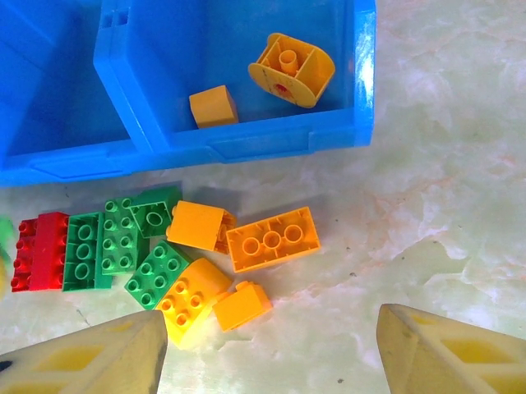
> Sweeping the orange brick at (267,242) closer to the green brick at (167,262): fingers go on which side of the orange brick at (267,242), left or right, in the camera view?
Right
> From the camera's perspective, if the gripper moves sideways to knock the green brick at (167,262) aside, is the gripper side closest to the green brick at (167,262) its left or right?
Left
